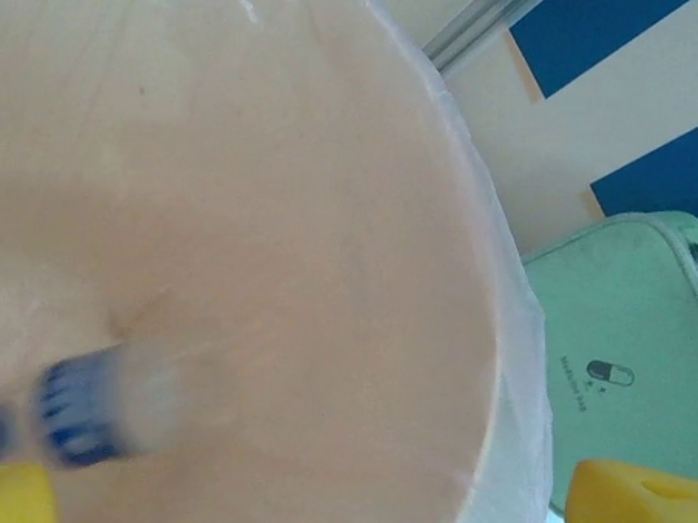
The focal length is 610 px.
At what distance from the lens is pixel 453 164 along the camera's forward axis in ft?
0.742

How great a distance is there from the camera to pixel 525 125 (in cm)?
73.4

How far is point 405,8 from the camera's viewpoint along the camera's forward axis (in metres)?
0.682

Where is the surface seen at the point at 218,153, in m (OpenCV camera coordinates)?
(-0.064, -0.053, 0.293)

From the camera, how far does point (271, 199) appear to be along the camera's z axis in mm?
289

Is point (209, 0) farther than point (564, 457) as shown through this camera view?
No

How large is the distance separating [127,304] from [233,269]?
0.104 m

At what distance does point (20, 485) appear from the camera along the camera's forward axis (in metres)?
0.081

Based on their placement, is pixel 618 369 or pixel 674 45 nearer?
pixel 618 369

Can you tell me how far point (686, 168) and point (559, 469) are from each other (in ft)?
1.052

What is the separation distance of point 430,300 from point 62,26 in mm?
192

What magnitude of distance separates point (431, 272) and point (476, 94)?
1.959 ft

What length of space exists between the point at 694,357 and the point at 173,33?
1.526 ft

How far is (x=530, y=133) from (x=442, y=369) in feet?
1.901

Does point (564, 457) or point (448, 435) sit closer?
point (448, 435)

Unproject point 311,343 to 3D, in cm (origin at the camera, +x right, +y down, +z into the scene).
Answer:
(-1.8, 3.9, 28.7)

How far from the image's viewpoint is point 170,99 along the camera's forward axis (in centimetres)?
28.4

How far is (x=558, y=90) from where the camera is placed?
27.59 inches

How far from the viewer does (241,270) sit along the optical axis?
0.317m

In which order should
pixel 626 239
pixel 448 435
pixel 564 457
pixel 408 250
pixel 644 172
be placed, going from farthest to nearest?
pixel 644 172 > pixel 564 457 > pixel 626 239 > pixel 408 250 > pixel 448 435

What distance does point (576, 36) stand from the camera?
2.224ft

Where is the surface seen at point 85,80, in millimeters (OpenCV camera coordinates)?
(-124, -85, 276)

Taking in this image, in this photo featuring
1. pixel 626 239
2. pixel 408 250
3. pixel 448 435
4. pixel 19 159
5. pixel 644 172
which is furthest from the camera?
pixel 644 172
